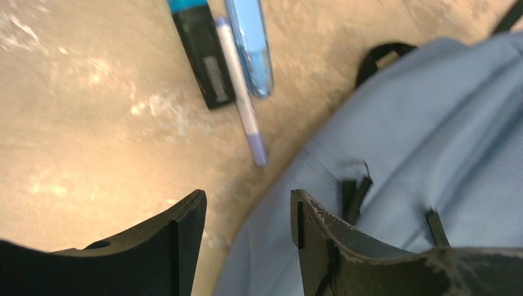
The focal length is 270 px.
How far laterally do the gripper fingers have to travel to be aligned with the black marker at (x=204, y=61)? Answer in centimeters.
left: 3.7 cm
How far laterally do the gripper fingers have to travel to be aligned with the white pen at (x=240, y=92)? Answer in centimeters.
left: 1.2 cm
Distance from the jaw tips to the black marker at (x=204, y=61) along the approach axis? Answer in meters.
0.096 m
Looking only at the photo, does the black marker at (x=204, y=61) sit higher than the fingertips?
yes
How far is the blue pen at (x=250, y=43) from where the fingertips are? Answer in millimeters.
120 mm
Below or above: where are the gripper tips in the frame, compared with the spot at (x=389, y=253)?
above
